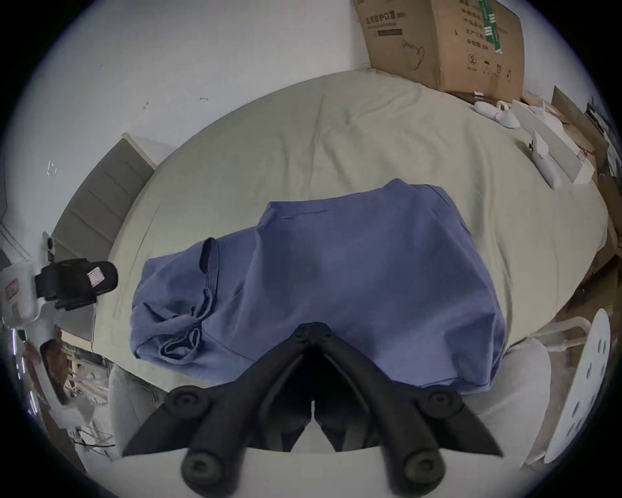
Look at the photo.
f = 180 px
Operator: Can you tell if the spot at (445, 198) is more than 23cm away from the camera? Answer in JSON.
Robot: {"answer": false}
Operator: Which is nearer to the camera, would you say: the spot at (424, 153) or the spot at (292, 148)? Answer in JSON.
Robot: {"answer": "spot at (424, 153)"}
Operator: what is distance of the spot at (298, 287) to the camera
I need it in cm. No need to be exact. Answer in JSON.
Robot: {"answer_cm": 17}
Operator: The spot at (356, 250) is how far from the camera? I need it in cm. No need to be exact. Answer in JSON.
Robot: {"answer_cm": 16}
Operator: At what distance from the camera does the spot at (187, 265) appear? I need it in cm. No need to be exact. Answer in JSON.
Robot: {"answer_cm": 22}
